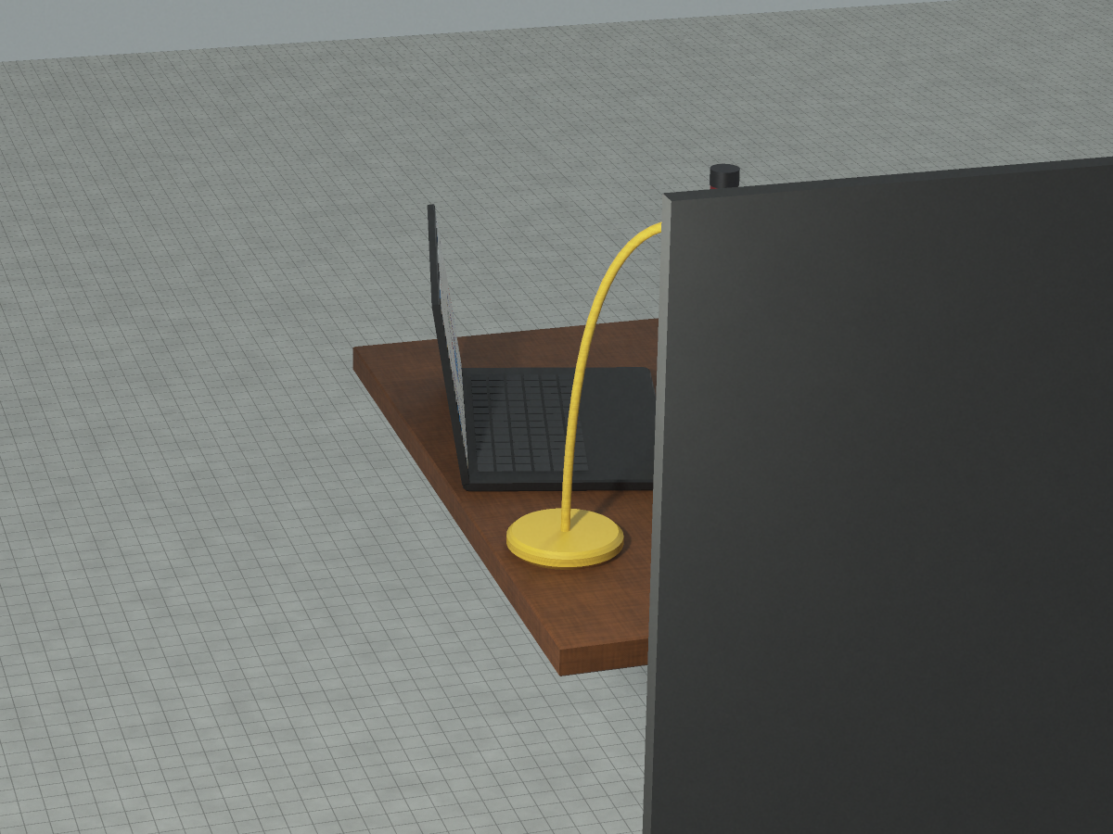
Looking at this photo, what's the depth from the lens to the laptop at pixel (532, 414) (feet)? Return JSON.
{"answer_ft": 10.3}
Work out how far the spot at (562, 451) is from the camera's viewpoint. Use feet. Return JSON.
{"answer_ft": 10.0}
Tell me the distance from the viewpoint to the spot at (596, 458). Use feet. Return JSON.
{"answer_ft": 9.9}
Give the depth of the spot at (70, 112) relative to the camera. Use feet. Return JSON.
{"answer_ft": 22.2}
